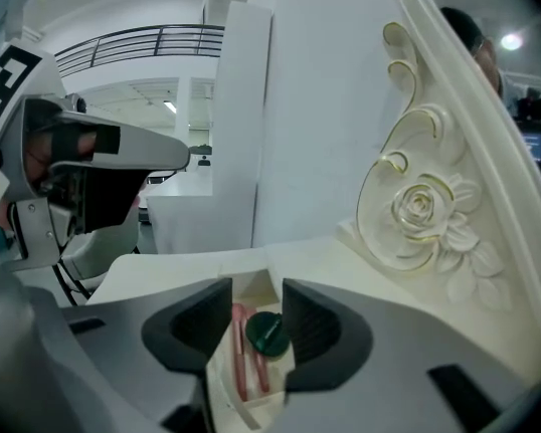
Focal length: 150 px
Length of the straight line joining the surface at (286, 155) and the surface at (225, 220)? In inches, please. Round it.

Approximately 19 inches.

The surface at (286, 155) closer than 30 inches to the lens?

Yep.

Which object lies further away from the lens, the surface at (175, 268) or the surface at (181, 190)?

The surface at (181, 190).

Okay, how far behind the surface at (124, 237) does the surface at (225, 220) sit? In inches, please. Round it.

Approximately 13 inches.

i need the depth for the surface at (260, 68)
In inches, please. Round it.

Approximately 22 inches.

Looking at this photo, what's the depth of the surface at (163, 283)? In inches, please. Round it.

Approximately 8 inches.

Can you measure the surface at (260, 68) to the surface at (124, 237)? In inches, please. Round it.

Approximately 40 inches.

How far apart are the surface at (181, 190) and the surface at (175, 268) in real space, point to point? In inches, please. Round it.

Approximately 25 inches.

